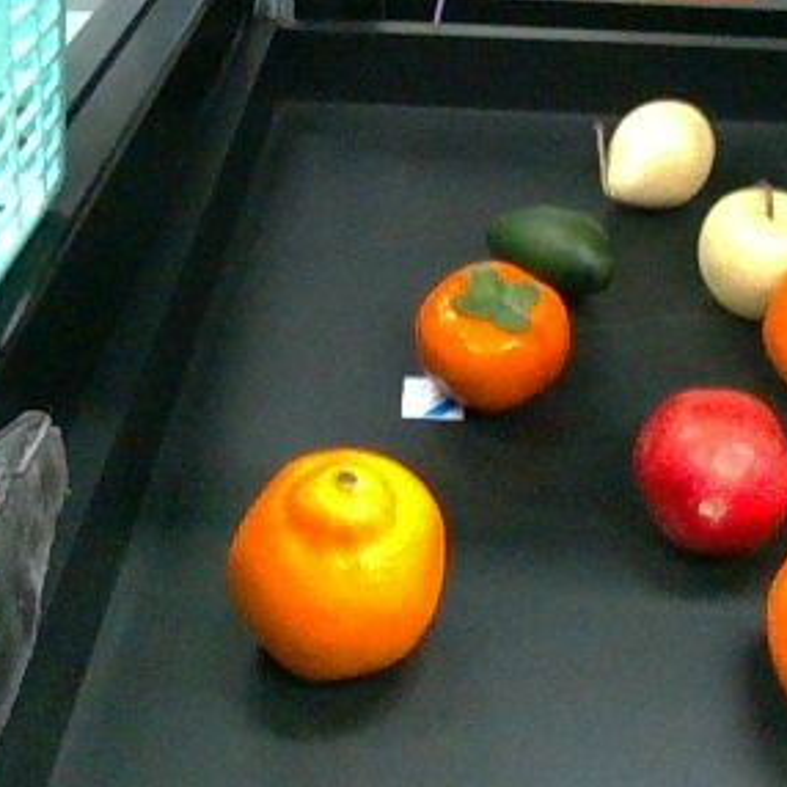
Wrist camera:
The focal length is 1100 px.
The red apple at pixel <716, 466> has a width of 7 cm.
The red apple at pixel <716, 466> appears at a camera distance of 52 cm.
